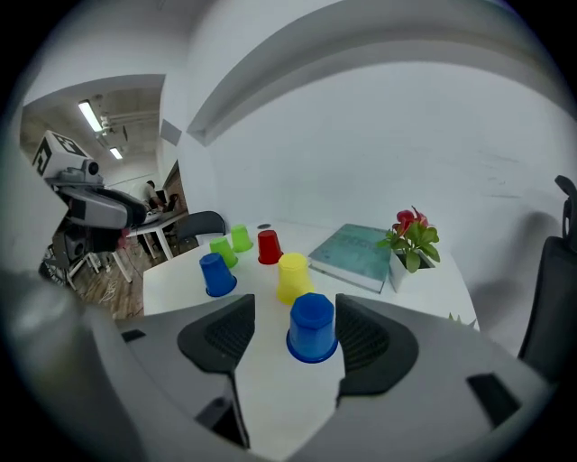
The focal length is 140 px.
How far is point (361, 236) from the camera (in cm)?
36.6
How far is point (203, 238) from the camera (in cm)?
117.6
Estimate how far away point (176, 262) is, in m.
0.388
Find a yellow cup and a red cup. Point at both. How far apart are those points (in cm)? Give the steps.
Yellow cup: pixel (295, 282), depth ≈ 21.9 cm
Red cup: pixel (269, 247), depth ≈ 34.1 cm
Offset across the image ≈ 7.7 cm
Depth offset = 34.1 - 21.9 = 12.2 cm
Distance = sqrt(offset across the image^2 + depth offset^2) = sqrt(7.7^2 + 12.2^2) = 14.4 cm
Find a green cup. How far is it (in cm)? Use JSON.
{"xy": [219, 245], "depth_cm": 32.5}
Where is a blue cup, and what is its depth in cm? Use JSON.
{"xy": [219, 280], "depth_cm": 24.9}
